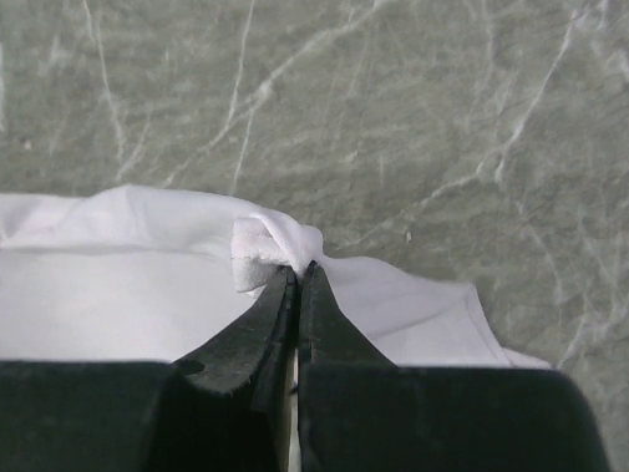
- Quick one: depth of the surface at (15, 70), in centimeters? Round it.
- Roughly 48 centimeters.
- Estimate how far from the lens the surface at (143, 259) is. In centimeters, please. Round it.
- I'd say 33 centimeters.
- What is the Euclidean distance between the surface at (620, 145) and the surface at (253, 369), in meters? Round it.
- About 0.42 meters.
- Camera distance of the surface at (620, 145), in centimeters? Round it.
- Somewhere near 39 centimeters.
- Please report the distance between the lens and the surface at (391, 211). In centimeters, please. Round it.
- That's 40 centimeters.
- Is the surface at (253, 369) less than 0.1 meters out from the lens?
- yes
